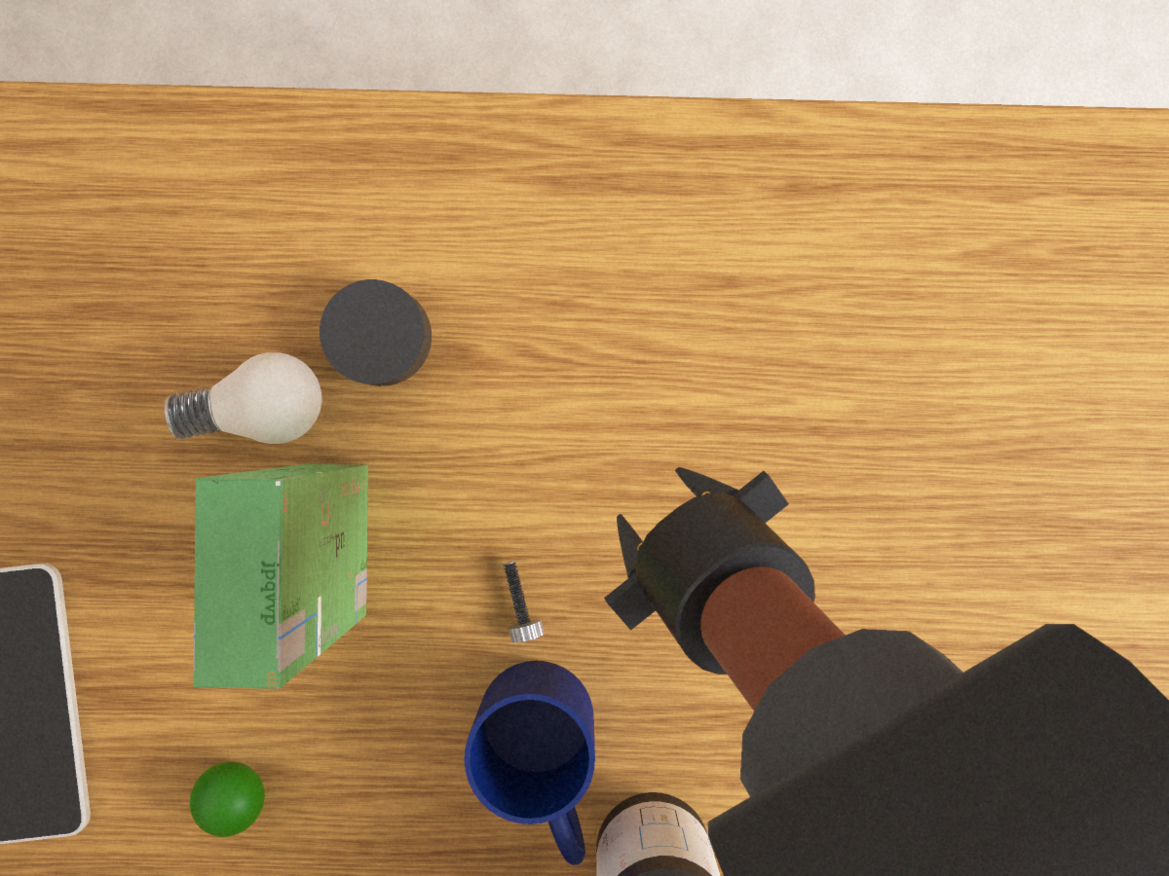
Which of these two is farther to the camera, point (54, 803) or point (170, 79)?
point (170, 79)

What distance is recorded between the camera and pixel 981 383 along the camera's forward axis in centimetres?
59.9

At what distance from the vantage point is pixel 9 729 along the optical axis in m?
0.592

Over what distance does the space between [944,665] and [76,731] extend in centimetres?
50.2

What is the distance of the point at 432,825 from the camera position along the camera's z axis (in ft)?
1.972

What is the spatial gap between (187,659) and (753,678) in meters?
0.383

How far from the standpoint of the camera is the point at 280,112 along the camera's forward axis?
23.51 inches

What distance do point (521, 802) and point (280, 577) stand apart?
0.659 ft

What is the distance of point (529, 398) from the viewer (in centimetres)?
59.9

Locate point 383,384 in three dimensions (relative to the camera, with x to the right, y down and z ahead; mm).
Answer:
(-113, -30, 585)

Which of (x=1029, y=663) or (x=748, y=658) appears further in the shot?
(x=748, y=658)

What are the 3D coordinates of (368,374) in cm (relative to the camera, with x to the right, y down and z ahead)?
(-11.8, -3.5, 57.0)

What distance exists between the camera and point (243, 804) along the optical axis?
22.29 inches

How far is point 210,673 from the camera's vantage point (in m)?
0.429

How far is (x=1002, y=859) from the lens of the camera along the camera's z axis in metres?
0.226

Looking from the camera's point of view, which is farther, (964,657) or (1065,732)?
(964,657)

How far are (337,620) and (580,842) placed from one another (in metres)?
0.179
